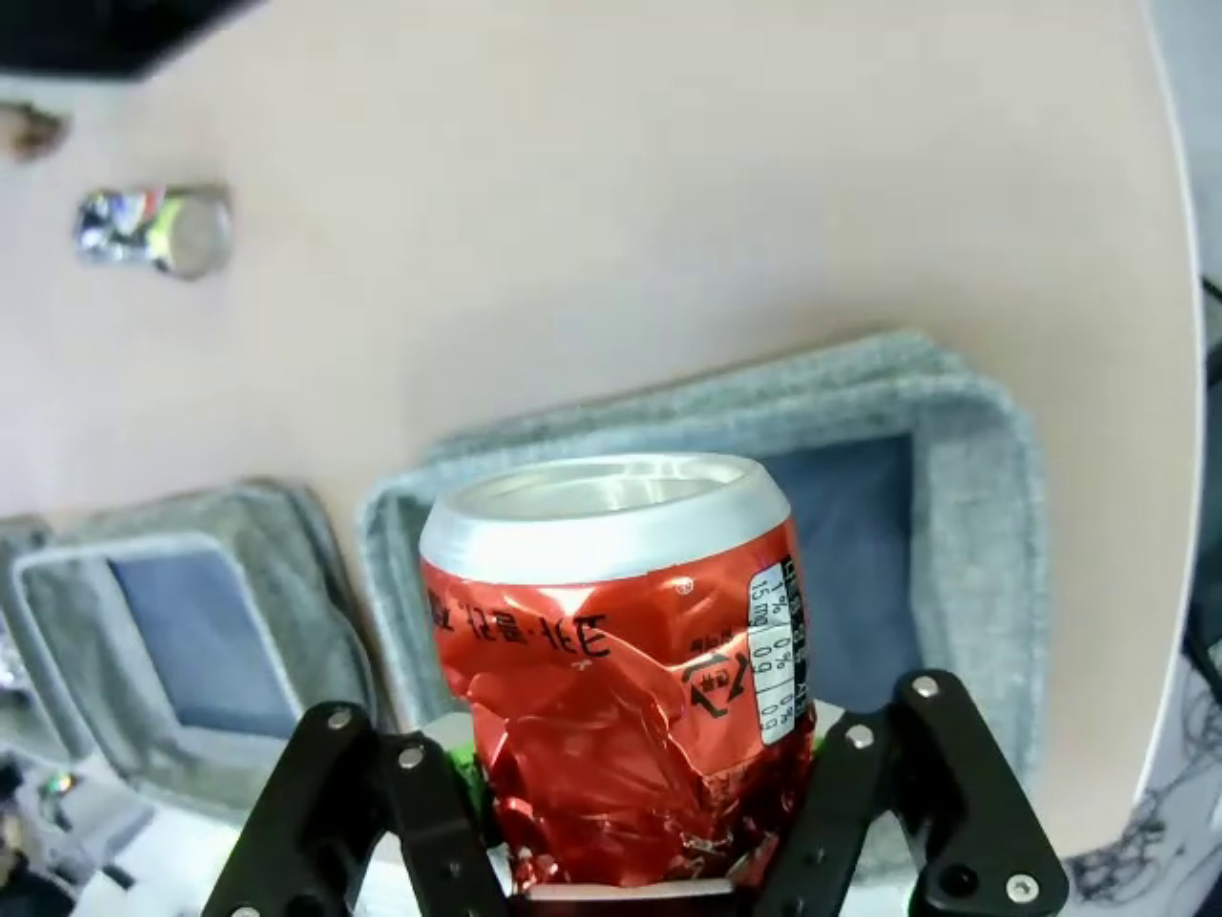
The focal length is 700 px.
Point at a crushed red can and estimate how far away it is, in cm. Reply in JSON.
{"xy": [617, 606], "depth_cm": 8.4}
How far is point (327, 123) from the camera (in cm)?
31.8
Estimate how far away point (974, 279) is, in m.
0.27
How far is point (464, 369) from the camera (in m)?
0.34
